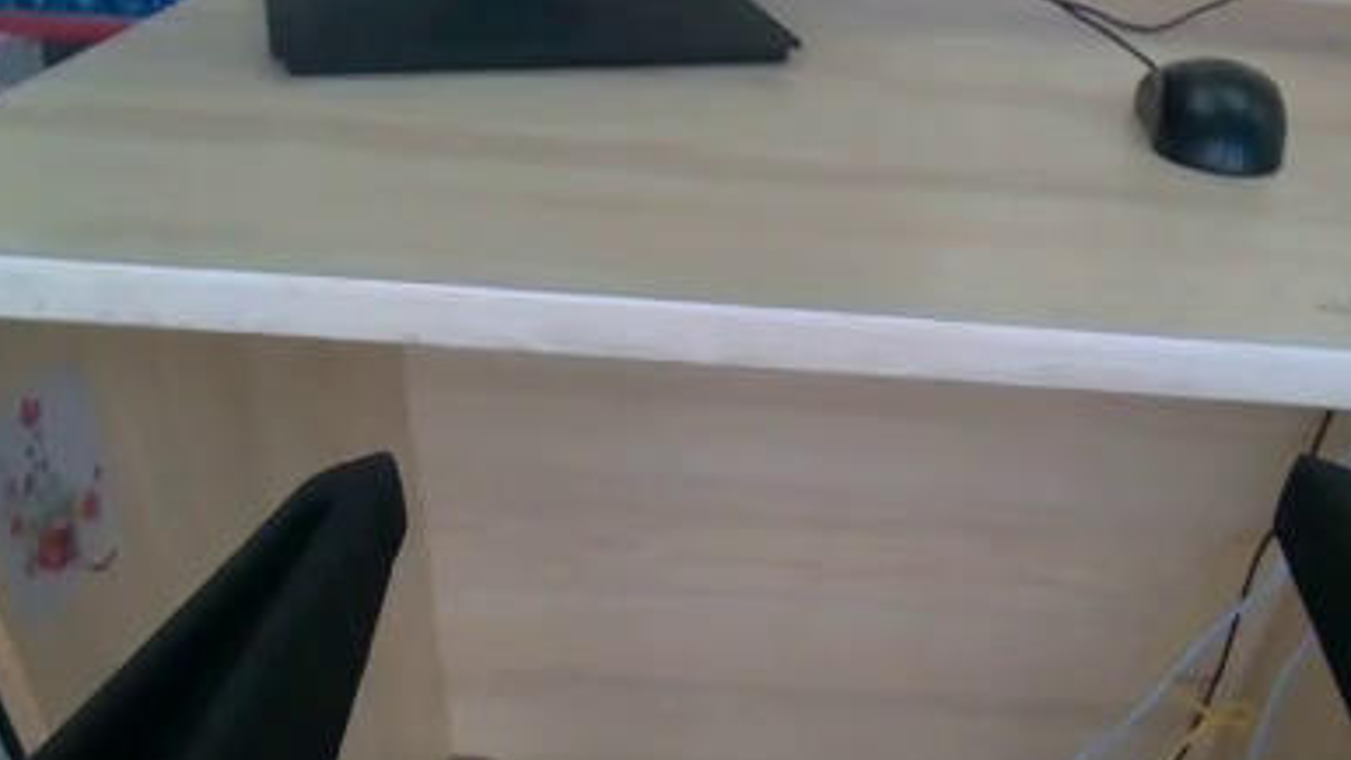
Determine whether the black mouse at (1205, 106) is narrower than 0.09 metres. yes
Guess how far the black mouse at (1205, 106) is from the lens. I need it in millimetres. 434
